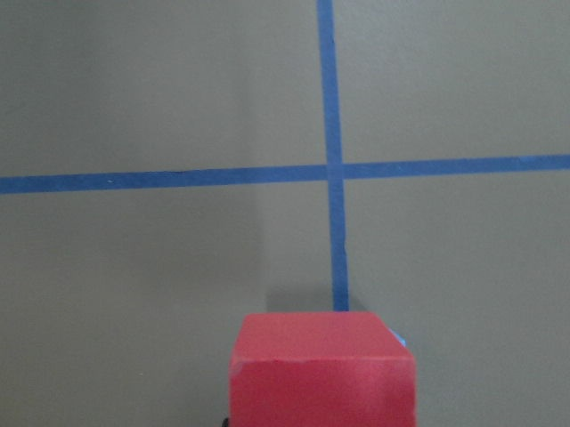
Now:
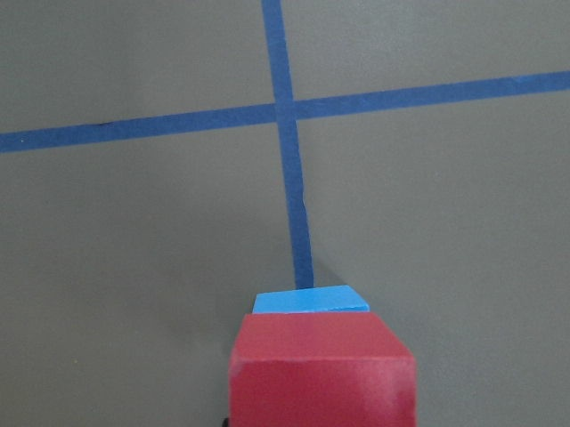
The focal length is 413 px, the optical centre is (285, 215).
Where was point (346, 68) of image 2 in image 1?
[386, 140]
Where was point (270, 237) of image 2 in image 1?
[315, 276]
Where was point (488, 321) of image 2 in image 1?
[488, 355]
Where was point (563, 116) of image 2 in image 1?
[557, 191]
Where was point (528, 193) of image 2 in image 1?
[526, 252]
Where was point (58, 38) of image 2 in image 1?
[147, 96]
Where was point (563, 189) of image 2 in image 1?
[554, 251]
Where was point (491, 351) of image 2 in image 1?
[489, 380]
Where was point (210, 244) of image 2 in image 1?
[265, 278]
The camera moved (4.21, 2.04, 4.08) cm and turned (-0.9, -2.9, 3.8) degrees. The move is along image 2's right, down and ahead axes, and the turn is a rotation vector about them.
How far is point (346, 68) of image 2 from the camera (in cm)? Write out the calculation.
Match in image 1: (386, 140)
Lens distortion: small
With the camera's turn undone = (386, 140) rotated by (0.9, 2.9, -3.8) degrees = (403, 125)
Parallax in x = 403 - 346 = 57 px
Pixels from centre = 403 - 285 = 118 px
Depth = (focal length · move right - pixels from centre · move ahead) / parallax = (413 · 4.21 - 118 · 4.08) / 57 = (1738.73 - 481.44) / 57 = 1257.29 / 57 = 22.1 cm
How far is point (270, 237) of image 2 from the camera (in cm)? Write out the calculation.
Match in image 1: (315, 276)
Lens distortion: small
With the camera's turn undone = (315, 276) rotated by (0.9, 2.9, -3.8) degrees = (340, 267)
Parallax in x = 340 - 270 = 70 px
Pixels from centre = 340 - 285 = 55 px
Depth = (focal length · move right - pixels from centre · move ahead) / parallax = (413 · 4.21 - 55 · 4.08) / 70 = (1738.73 - 224.4) / 70 = 1514.33 / 70 = 21.6 cm
